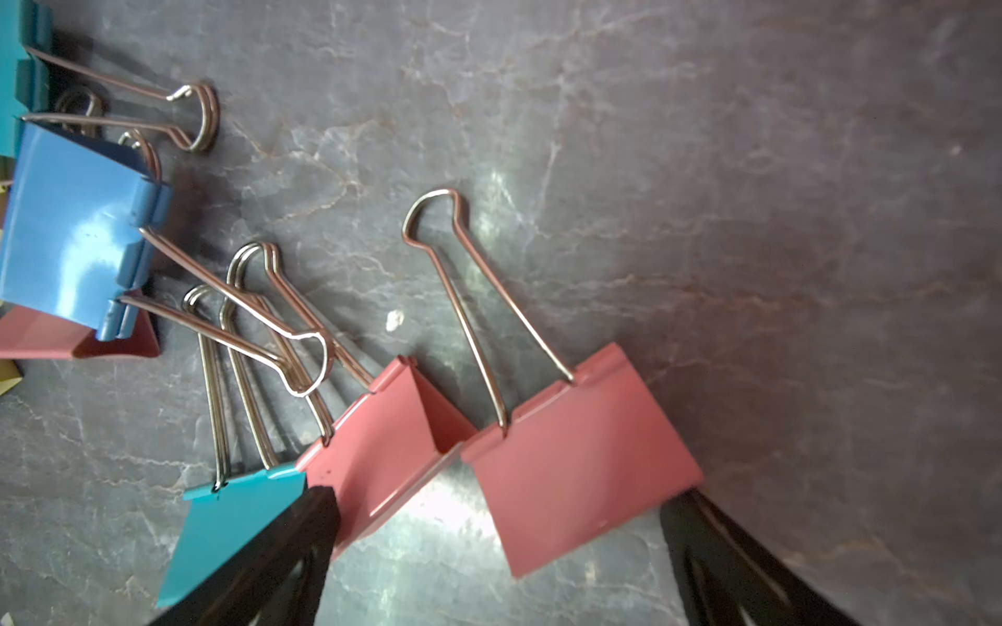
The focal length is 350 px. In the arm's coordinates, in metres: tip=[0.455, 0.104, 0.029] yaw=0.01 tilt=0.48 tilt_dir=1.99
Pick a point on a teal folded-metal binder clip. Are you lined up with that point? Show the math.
Teal folded-metal binder clip: pixel (235, 505)
Spot straight below the gripper: (496, 509)
Gap right in the image ~ -0.093 m
Gap up in the image ~ -0.013 m
Image right, in the arm's axes = (cos(yaw), sin(yaw)) = (cos(0.01), sin(0.01)) = (1.000, 0.010)
Image up, in the arm's axes = (-sin(yaw), cos(yaw)) = (-0.010, 1.000)
Move = gap right * image right + gap up * image up = -0.093 * (1.000, 0.010) + (-0.013) * (-0.010, 1.000) = (-0.093, -0.014) m
Goal = tip + move = (0.455, 0.104) + (-0.093, -0.014) = (0.362, 0.090) m
Distance to move = sqrt((-0.093)**2 + (-0.014)**2) = 0.094 m
Lined up (within 0.02 m)? 0.094 >= 0.02, so no
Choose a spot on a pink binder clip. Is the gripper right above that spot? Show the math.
Pink binder clip: pixel (586, 457)
Spot straight below the gripper: (496, 509)
Gap right in the image ~ 0.023 m
Gap up in the image ~ 0.016 m
Image right, in the arm's axes = (cos(yaw), sin(yaw)) = (cos(0.01), sin(0.01)) = (1.000, 0.010)
Image up, in the arm's axes = (-sin(yaw), cos(yaw)) = (-0.010, 1.000)
Move = gap right * image right + gap up * image up = 0.023 * (1.000, 0.010) + 0.016 * (-0.010, 1.000) = (0.023, 0.016) m
Goal = tip + move = (0.455, 0.104) + (0.023, 0.016) = (0.478, 0.120) m
Distance to move = sqrt(0.023**2 + 0.016**2) = 0.028 m
Lined up (within 0.02 m)? 0.028 >= 0.02, so no
